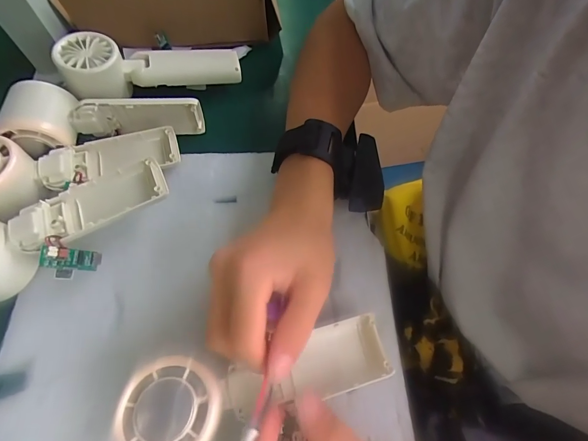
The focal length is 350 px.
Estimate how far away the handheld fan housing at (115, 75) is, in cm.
36.0
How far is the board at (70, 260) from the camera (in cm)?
25.0
